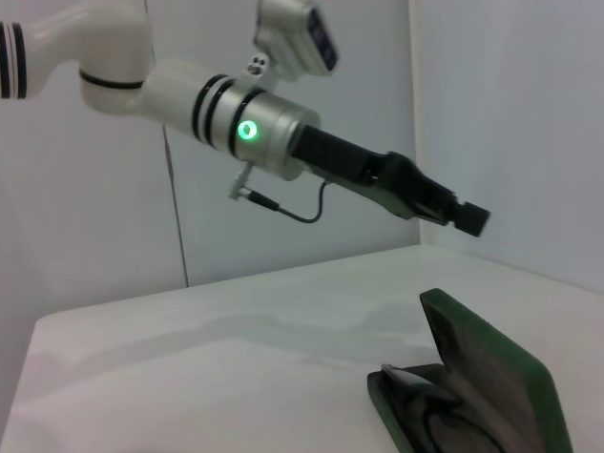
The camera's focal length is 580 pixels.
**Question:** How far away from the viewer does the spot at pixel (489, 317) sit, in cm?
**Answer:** approximately 60.5 cm

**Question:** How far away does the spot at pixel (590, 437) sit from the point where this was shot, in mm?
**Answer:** approximately 379 mm

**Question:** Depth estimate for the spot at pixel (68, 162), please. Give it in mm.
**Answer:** approximately 705 mm

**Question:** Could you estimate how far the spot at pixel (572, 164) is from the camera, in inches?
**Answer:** approximately 25.0 in

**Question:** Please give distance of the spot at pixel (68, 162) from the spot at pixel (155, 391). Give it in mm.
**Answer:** approximately 337 mm

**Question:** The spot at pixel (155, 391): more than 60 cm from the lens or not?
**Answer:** no

